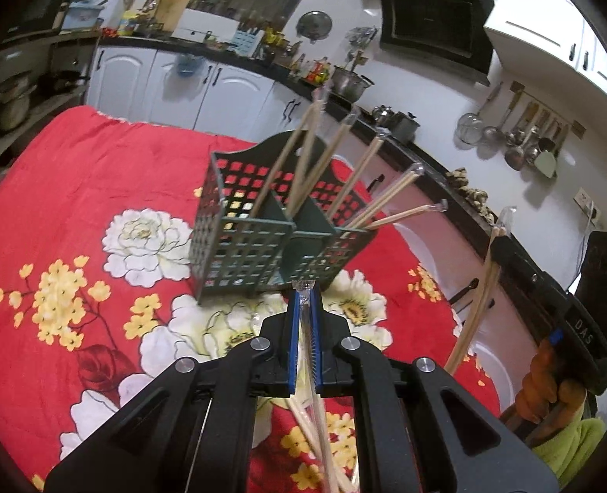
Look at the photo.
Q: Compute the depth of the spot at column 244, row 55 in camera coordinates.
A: 56.0 inches
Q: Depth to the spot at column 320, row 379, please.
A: 2.5 inches
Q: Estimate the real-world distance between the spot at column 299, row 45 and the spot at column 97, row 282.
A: 87.2 inches
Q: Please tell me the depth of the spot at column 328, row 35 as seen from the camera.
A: 58.6 inches
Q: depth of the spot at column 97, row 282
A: 6.3 inches
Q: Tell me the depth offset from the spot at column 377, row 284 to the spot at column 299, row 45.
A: 45.2 inches
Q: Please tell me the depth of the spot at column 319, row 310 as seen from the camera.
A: 3.9 inches
